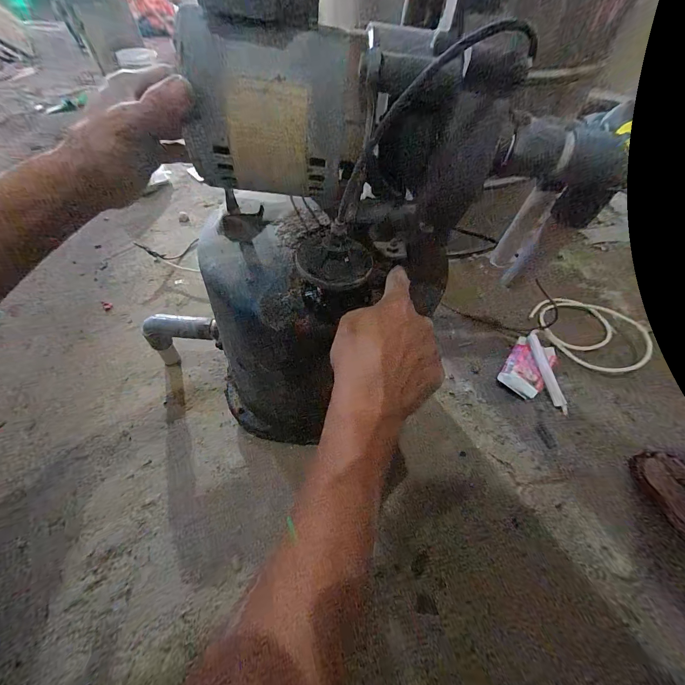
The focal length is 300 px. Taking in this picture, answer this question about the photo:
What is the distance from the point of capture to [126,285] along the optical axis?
78.2cm

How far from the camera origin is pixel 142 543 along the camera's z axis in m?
0.45

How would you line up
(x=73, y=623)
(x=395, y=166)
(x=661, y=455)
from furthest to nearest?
1. (x=661, y=455)
2. (x=73, y=623)
3. (x=395, y=166)

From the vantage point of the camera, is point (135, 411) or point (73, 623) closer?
point (73, 623)

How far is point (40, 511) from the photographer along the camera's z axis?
467 mm

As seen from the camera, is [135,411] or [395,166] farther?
[135,411]

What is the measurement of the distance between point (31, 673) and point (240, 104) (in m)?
0.67

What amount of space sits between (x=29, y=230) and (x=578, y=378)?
0.88 meters

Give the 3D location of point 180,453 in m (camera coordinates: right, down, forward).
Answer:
(-0.284, 0.195, 0.528)

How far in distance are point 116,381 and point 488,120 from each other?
2.405ft

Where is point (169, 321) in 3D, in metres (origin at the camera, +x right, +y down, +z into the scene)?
(-0.309, -0.037, 0.539)

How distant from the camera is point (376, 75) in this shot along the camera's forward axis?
0.755 feet

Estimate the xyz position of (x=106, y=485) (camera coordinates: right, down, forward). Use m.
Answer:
(-0.387, 0.235, 0.494)

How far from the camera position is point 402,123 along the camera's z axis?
0.25 m

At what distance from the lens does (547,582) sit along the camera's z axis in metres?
0.43

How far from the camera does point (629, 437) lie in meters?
0.55

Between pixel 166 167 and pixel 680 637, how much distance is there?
1652 millimetres

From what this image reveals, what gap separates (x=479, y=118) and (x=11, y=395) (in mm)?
884

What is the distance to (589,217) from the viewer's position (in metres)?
0.39

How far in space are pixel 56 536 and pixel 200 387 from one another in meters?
0.29

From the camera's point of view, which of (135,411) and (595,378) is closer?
(135,411)

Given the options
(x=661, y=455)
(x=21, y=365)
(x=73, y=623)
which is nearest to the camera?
(x=73, y=623)

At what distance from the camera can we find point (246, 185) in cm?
31.3
